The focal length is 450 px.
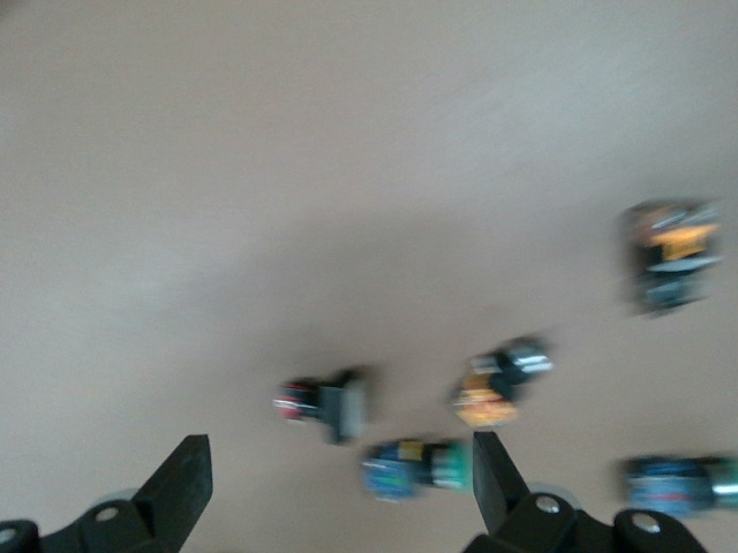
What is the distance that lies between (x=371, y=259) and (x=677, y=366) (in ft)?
0.79

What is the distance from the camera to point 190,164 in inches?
13.64

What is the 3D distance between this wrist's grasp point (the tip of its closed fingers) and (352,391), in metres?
0.18

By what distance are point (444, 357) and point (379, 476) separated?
0.348 feet

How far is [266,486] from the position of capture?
39.5cm

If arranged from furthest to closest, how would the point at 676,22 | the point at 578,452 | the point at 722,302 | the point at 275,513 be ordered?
the point at 275,513 → the point at 578,452 → the point at 722,302 → the point at 676,22

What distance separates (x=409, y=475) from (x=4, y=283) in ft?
1.26

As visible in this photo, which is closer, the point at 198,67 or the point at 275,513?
the point at 198,67

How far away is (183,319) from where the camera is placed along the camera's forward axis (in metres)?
0.37

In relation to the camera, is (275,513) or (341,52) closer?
(341,52)

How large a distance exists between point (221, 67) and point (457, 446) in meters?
0.34

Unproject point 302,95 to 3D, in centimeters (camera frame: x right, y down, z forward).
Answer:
(-5.0, -13.4, 32.5)

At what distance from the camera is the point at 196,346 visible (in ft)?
1.24

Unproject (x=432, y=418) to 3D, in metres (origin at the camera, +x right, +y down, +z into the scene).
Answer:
(0.050, 0.114, 0.361)

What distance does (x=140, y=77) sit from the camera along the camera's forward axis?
339mm

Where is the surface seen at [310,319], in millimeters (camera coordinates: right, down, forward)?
(-49, 33, 358)

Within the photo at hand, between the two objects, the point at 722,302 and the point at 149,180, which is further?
the point at 149,180

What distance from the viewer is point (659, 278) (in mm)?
293

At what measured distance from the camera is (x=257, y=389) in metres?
0.38

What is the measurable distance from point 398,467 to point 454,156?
0.24 m

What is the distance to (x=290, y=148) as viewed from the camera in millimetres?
334

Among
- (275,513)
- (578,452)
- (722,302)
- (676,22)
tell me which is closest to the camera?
(676,22)

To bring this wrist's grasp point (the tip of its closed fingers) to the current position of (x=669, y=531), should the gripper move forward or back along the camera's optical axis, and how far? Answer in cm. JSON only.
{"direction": "back", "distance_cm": 7.2}

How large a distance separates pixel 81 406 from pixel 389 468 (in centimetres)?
28.7

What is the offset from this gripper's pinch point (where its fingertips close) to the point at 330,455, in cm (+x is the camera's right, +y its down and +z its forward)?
(-2.5, 9.2, 21.6)

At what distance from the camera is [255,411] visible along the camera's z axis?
38.2 centimetres

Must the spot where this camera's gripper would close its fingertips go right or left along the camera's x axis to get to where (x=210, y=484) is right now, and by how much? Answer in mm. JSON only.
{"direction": "left", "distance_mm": 42}
